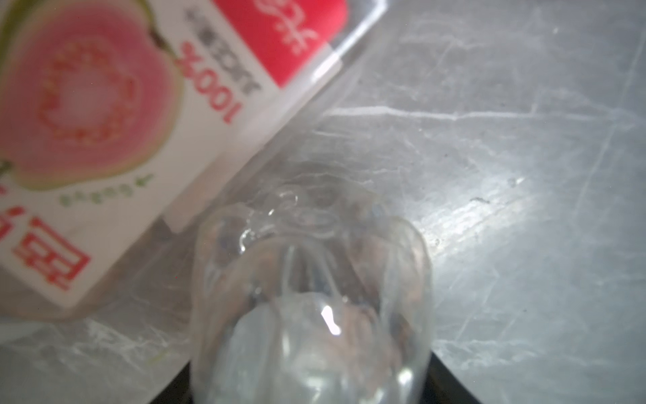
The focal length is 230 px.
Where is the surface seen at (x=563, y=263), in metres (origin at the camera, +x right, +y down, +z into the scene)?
(0.099, 0.024, 0.090)

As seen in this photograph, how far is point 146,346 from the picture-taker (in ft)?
0.373

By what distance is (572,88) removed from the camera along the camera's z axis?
0.078m

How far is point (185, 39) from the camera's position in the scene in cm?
4.0

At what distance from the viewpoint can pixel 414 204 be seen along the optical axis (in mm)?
90

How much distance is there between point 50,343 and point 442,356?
19.7 cm

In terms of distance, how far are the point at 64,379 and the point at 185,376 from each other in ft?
0.404

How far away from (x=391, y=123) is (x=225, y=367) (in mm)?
94

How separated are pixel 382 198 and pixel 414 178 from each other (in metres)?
0.014

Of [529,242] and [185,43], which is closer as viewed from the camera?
[185,43]

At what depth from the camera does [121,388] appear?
0.120m

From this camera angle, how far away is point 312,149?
88mm

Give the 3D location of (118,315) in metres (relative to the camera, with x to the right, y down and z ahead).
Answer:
(-0.096, 0.054, 0.111)

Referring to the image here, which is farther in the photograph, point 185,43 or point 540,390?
point 540,390

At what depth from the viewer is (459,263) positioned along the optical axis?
0.093m

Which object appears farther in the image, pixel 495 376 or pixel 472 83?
pixel 495 376

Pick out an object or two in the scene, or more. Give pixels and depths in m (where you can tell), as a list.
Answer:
- clear crushed bottle [311, 279]
- white guava label [104, 122]: 0.044 m

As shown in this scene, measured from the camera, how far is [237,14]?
39mm
